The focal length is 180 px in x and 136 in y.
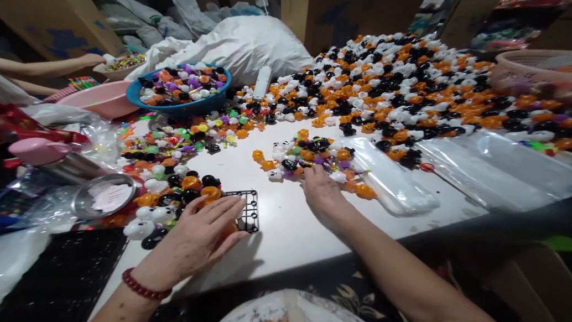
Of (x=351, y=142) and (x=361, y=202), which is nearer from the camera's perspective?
(x=361, y=202)

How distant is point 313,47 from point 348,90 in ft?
1.748

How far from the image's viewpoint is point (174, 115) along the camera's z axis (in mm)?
616

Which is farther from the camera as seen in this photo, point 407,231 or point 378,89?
point 378,89

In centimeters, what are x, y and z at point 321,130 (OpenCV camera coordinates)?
(13.0, -15.1, 65.6)

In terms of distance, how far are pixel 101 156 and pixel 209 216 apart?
540 millimetres

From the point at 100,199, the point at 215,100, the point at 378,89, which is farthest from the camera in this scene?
the point at 378,89

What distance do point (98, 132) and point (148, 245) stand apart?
24.04 inches

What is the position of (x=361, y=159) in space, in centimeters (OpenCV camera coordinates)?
(21.2, -0.7, 52.5)

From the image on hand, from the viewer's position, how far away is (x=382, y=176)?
484 mm

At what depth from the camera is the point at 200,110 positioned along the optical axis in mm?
584

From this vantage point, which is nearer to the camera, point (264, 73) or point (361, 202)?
point (361, 202)

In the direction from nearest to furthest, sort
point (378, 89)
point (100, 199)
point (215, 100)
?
point (100, 199) < point (215, 100) < point (378, 89)

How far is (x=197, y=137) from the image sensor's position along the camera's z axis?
563 millimetres

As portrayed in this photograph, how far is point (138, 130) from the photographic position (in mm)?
663

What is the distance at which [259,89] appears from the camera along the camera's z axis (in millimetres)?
719

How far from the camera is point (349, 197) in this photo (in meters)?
0.469

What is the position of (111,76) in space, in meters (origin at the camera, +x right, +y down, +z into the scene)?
(-1.056, -0.684, 0.909)

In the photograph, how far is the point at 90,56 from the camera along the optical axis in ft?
2.578

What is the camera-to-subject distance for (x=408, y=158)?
521mm

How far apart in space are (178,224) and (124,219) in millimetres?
254

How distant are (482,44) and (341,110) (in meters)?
3.373

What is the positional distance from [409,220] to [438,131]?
1.290ft
